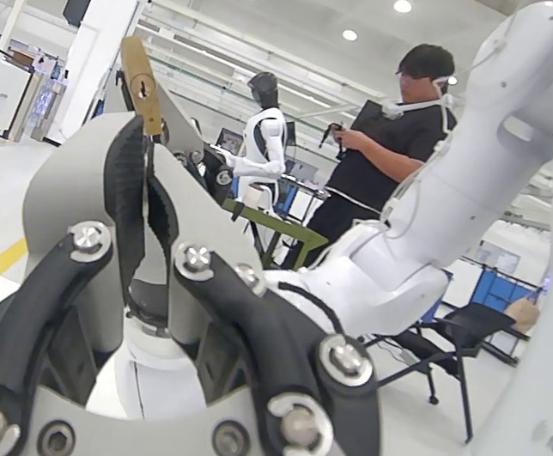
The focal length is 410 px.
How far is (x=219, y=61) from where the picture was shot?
228.08 inches

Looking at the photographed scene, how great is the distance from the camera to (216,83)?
5862mm

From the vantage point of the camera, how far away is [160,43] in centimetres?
555.0

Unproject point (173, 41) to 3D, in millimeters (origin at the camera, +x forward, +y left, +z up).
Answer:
(5573, 1426, 2704)

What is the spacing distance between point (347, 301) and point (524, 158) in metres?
0.216

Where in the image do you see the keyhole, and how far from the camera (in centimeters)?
[142, 89], 17.6 centimeters

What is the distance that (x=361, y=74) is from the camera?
6532mm

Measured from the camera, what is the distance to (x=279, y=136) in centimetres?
253.8

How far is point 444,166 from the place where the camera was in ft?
1.538

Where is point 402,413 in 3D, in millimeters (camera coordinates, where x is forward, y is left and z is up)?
(3069, -761, -1149)

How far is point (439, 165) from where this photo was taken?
1.550ft

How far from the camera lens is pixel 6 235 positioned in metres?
2.229

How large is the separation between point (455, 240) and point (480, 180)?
65 mm
